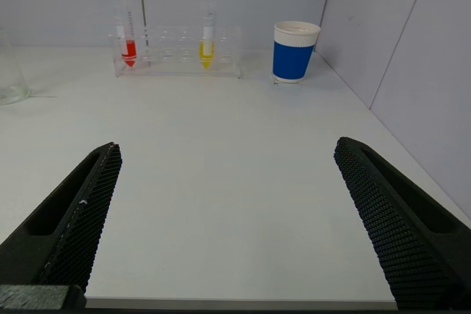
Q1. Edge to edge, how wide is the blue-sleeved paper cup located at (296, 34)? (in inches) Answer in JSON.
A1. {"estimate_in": 2.5}

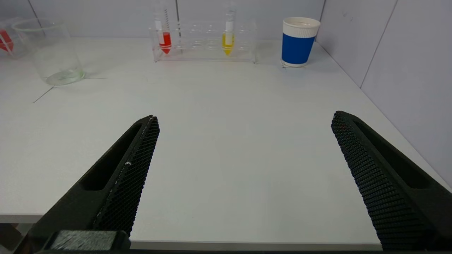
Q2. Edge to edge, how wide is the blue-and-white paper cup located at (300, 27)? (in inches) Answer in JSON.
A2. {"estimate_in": 2.5}

